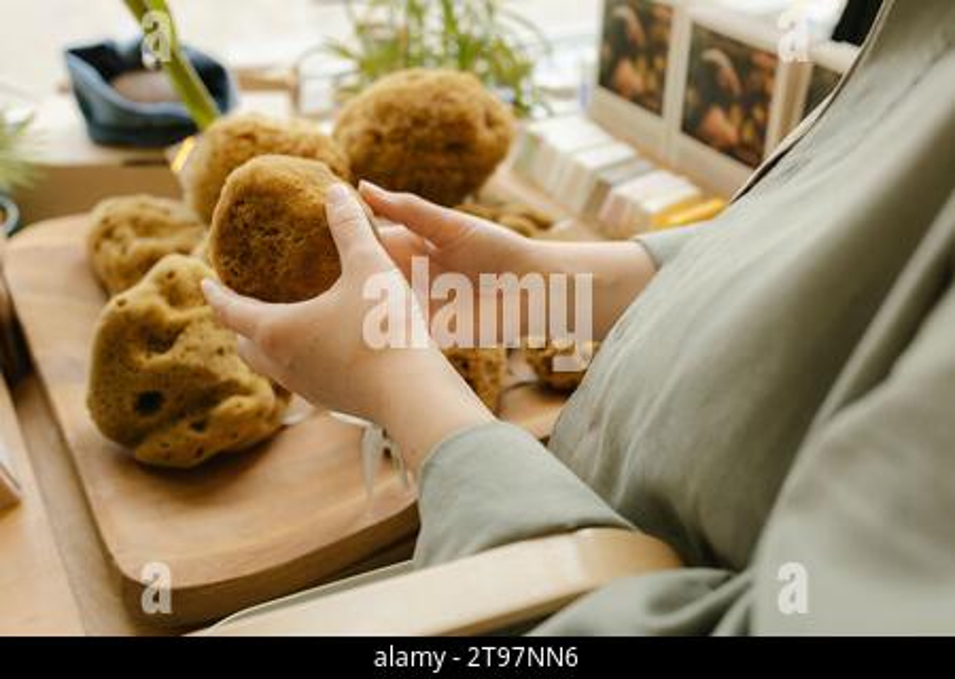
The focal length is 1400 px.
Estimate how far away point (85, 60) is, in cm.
118.1
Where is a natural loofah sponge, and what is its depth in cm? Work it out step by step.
Location: (175, 374)
Endpoints: (130, 289), (219, 453)
Size in the image = √((219 - 130)² + (453 - 289)²) = 187 px
Physical size ≈ 11.5 cm
Distance from the camera = focal length · physical size / size in the image = 1400 · 11.5 / 187 = 86.1 cm
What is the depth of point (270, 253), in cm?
71.7
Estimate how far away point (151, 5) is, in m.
0.906
